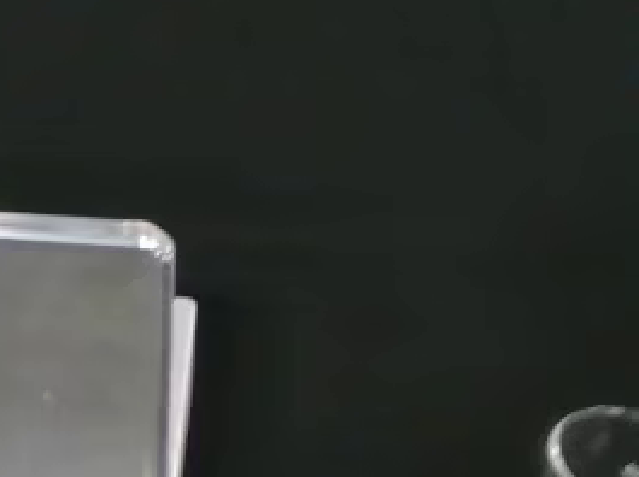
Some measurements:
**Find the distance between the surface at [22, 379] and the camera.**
20.4 in.

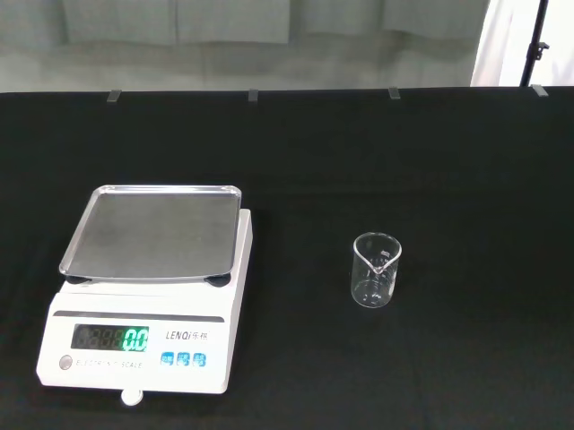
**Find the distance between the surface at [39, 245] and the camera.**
28.3 in.

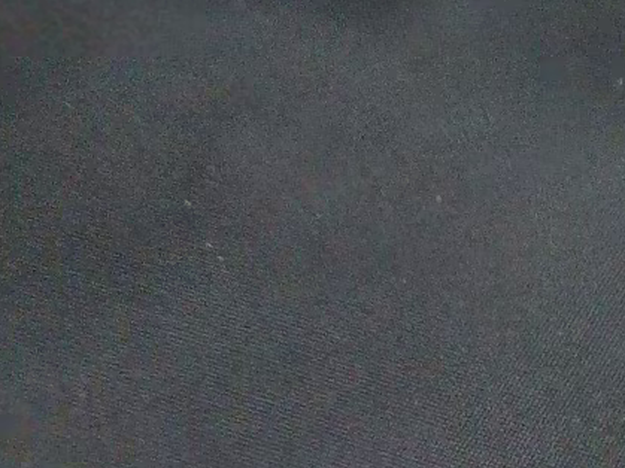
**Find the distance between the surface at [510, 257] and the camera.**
7.5 in.

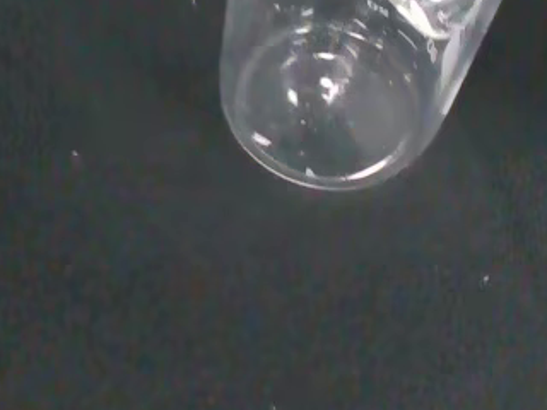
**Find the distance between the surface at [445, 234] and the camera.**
8.7 in.

